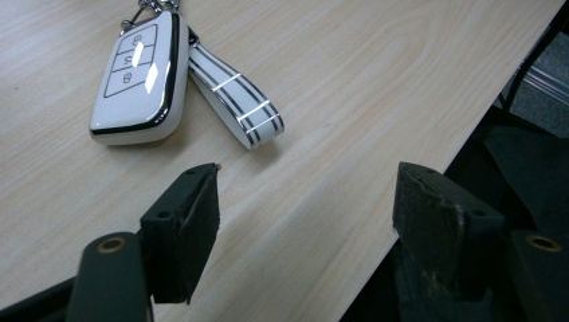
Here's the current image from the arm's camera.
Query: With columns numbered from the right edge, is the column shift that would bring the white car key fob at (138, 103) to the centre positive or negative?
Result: Negative.
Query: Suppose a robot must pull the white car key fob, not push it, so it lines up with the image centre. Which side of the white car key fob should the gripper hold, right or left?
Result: Right.
